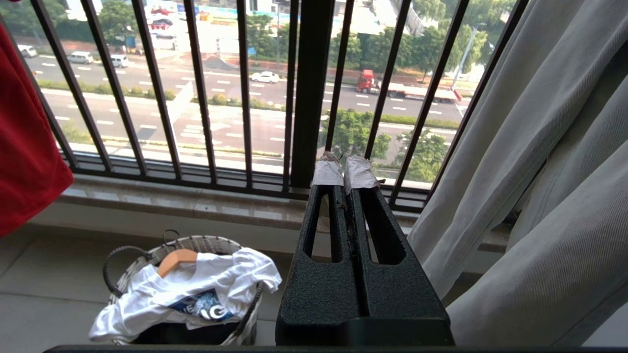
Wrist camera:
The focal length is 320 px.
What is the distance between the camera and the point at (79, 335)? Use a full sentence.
From the lens, the point at (79, 335) is about 0.888 m away.
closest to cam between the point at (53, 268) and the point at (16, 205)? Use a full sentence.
Comparing the point at (53, 268) with the point at (16, 205), the nearer to the camera is the point at (16, 205).
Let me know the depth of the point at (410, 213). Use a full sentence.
Seen from the camera, the point at (410, 213) lies at a depth of 1.069 m.
